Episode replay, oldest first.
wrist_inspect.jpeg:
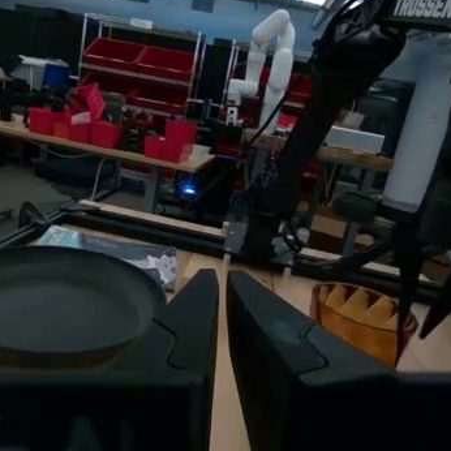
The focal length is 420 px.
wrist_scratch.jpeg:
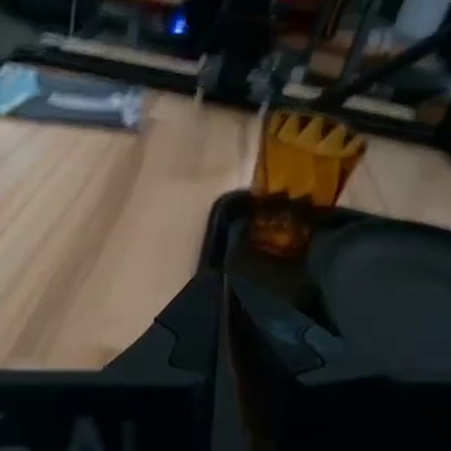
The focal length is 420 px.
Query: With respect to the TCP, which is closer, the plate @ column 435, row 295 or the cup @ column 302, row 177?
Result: The cup
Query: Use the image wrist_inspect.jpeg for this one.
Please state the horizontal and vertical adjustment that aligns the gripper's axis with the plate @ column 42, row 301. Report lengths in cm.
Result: Left: 18.6 cm, then down: 20.4 cm
